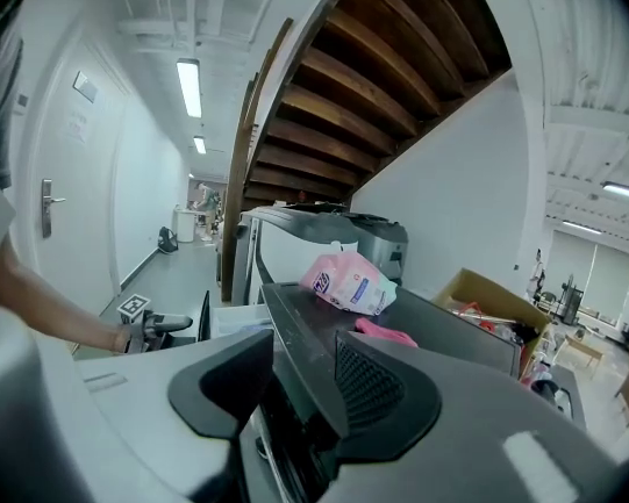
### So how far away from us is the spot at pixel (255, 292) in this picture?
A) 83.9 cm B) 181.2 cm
A)

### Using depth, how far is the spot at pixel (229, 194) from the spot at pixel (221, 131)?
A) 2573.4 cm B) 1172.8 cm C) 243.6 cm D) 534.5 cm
C)

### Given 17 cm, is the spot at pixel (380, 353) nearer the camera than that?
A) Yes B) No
A)

